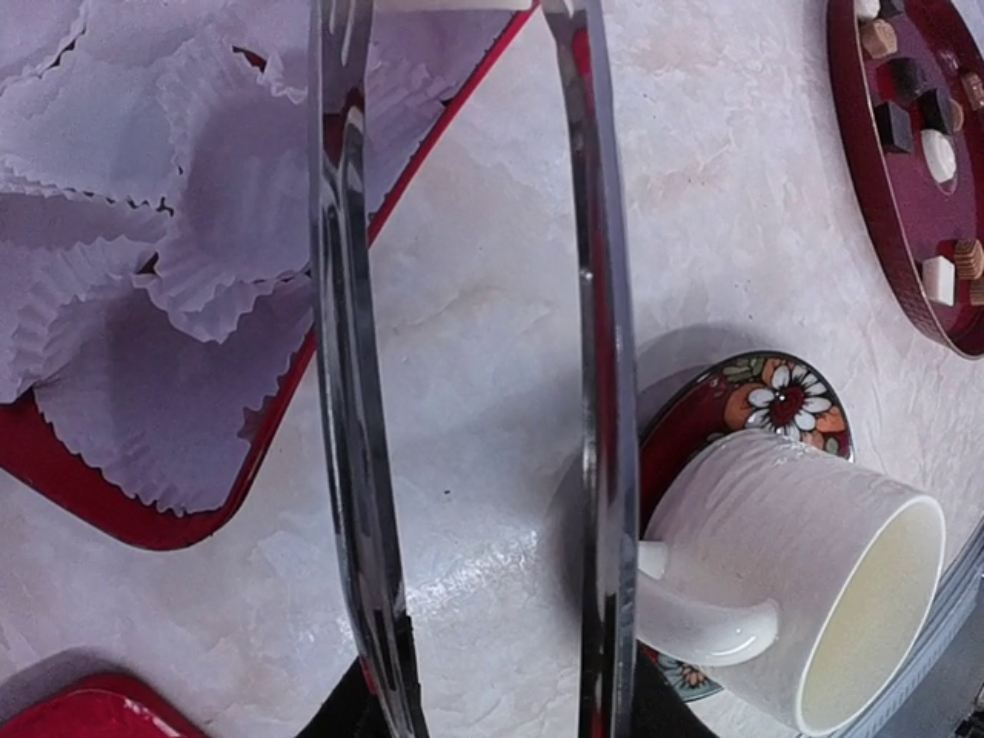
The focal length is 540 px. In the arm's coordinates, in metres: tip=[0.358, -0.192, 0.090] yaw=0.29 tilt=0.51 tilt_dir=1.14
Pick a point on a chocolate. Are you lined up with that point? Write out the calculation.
Chocolate: at (894, 122)
Going straight down, the gripper lands at: (411, 509)
Error right in the image ≈ 0.258 m
Error up in the image ≈ 0.171 m
Image right, in the arm's axes = (cos(yaw), sin(yaw)) = (cos(0.29), sin(0.29)) = (0.958, 0.286)
Image up, in the arm's axes = (-sin(yaw), cos(yaw)) = (-0.286, 0.958)
Move = error right × image right + error up × image up = 0.258 × (0.958, 0.286) + 0.171 × (-0.286, 0.958) = (0.198, 0.238) m
Goal = tip + move = (0.358, -0.192) + (0.198, 0.238) = (0.556, 0.046) m
Length of the move = √(0.198² + 0.238²) = 0.310 m
Lined up (within 0.02 m)? 0.310 ≥ 0.02, so no
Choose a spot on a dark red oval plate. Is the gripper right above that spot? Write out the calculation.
Dark red oval plate: at (917, 219)
Going straight down, the gripper lands at: (411, 509)
Error right in the image ≈ 0.313 m
Error up in the image ≈ 0.125 m
Image right, in the arm's axes = (cos(yaw), sin(yaw)) = (cos(0.29), sin(0.29)) = (0.958, 0.286)
Image up, in the arm's axes = (-sin(yaw), cos(yaw)) = (-0.286, 0.958)
Move = error right × image right + error up × image up = 0.313 × (0.958, 0.286) + 0.125 × (-0.286, 0.958) = (0.264, 0.209) m
Goal = tip + move = (0.358, -0.192) + (0.264, 0.209) = (0.622, 0.017) m
Length of the move = √(0.264² + 0.209²) = 0.337 m
Lined up (within 0.02 m)? 0.337 ≥ 0.02, so no
